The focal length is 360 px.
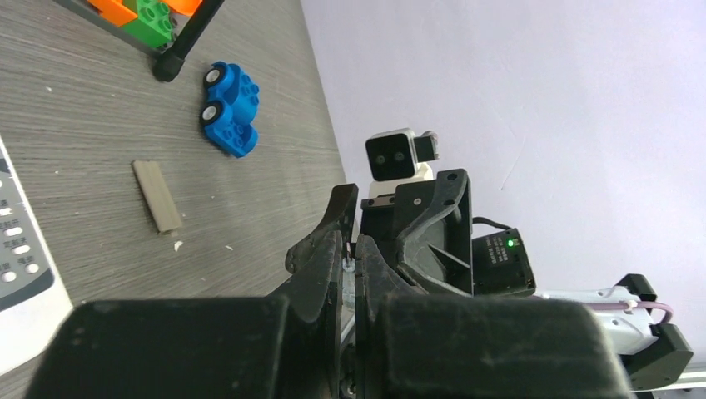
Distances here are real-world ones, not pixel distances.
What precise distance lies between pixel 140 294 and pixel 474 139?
2.108 ft

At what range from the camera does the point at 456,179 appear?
26.5 cm

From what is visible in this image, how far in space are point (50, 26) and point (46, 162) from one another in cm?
9.3

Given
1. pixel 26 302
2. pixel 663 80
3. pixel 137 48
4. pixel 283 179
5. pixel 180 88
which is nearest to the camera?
pixel 26 302

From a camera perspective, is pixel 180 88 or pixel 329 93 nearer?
pixel 180 88

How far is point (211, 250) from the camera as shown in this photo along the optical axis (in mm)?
319

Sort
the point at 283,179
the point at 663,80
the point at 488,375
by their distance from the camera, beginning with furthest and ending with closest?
the point at 663,80, the point at 283,179, the point at 488,375

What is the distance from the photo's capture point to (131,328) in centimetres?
3.3

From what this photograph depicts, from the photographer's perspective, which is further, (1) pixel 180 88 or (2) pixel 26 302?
(1) pixel 180 88

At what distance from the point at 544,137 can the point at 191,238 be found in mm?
653

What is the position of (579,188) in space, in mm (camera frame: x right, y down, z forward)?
(430, -23, 678)

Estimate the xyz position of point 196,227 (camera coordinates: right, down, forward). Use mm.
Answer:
(-135, 23, 308)

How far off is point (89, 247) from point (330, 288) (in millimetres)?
192

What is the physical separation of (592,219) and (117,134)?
75.7 centimetres

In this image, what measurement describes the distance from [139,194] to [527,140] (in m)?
0.667

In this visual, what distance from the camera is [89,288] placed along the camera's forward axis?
0.211 metres

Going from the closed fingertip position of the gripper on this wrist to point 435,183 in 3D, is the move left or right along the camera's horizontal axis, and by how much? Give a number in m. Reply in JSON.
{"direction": "right", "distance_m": 0.065}

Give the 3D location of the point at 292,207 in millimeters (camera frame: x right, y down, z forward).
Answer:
(-83, 10, 496)

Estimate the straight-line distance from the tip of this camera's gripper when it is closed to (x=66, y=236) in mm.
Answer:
171

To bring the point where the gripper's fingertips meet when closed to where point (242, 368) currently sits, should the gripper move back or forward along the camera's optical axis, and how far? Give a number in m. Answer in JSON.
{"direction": "back", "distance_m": 0.116}

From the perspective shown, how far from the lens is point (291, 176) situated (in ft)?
1.692

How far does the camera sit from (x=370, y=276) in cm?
9.6

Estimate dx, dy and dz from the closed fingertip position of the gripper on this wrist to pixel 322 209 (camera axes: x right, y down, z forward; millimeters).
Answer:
(-48, -2, 454)

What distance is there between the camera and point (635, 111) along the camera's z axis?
2.107 feet

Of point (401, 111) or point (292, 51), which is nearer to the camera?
point (292, 51)

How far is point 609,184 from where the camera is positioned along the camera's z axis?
664 mm

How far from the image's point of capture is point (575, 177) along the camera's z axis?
2.224 ft
